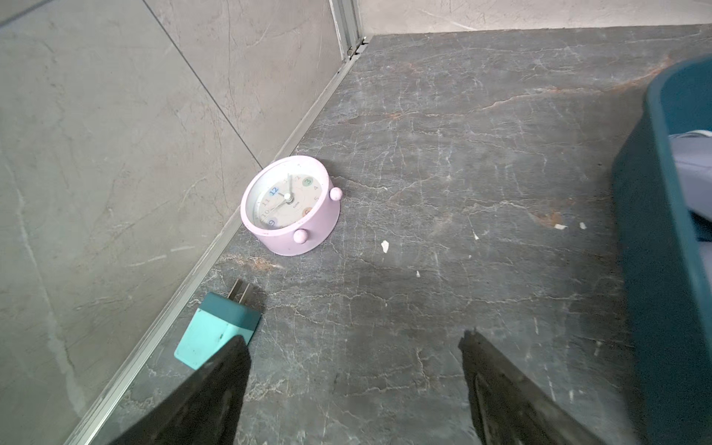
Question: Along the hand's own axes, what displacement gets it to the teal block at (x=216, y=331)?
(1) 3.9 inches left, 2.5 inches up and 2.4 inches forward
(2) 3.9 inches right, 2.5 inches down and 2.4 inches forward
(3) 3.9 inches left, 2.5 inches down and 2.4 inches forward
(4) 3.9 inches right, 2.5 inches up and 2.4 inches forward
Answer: (3)

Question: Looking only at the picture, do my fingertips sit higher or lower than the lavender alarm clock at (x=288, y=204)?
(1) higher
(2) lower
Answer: (2)

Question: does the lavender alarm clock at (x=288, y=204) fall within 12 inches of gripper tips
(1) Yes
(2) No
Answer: (1)

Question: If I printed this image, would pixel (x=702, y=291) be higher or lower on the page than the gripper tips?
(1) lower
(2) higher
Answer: (2)

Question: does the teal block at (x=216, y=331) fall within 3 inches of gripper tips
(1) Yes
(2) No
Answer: (2)

